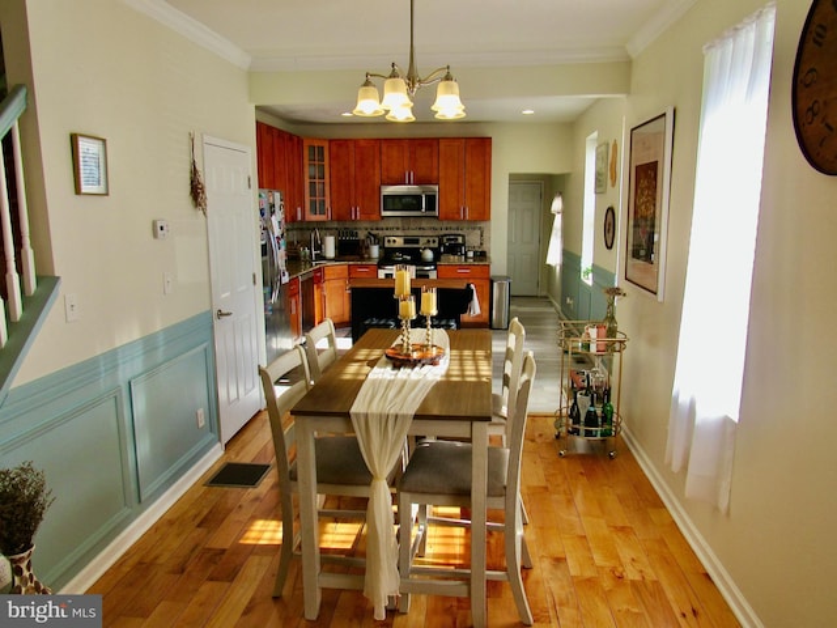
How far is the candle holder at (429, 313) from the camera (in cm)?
278.7
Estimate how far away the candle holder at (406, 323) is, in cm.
282.8
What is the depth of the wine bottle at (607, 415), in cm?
378.2
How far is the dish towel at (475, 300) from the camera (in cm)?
557.0
